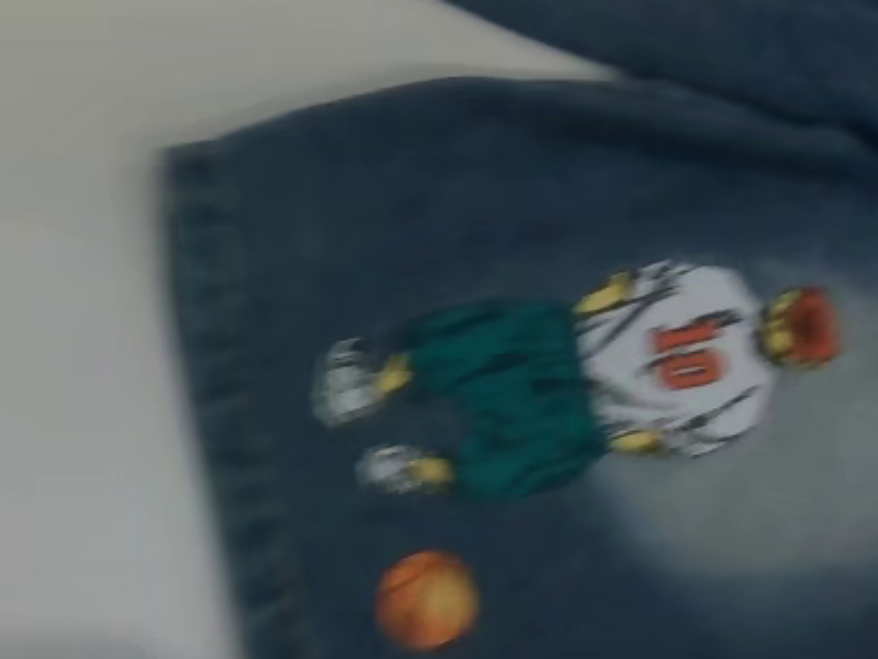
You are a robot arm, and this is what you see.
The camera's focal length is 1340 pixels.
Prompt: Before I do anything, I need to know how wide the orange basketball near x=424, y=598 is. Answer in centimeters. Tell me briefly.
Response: The orange basketball near x=424, y=598 has a width of 2.8 centimeters.

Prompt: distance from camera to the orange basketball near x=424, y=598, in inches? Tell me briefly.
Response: The orange basketball near x=424, y=598 is at a depth of 14.4 inches.

